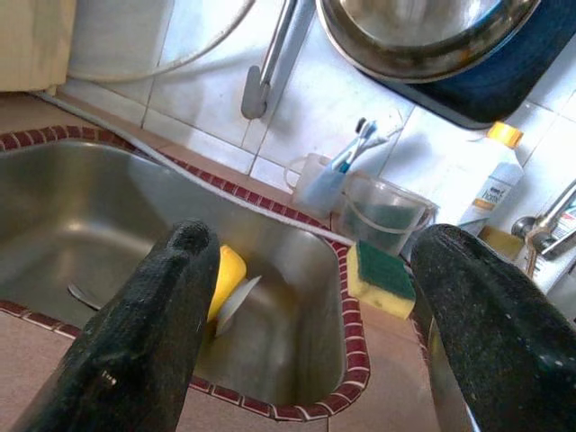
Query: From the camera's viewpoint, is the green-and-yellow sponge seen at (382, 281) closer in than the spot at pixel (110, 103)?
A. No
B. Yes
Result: B.
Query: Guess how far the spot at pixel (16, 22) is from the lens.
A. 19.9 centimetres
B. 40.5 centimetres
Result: B.
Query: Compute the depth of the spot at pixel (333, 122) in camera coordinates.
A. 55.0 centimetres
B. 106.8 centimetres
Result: A.
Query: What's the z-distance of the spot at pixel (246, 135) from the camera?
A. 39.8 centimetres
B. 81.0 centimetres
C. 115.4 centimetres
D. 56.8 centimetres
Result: D.
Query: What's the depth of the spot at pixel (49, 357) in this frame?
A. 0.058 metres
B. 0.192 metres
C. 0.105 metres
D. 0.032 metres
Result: B.
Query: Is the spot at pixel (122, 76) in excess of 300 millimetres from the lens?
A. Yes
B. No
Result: A.
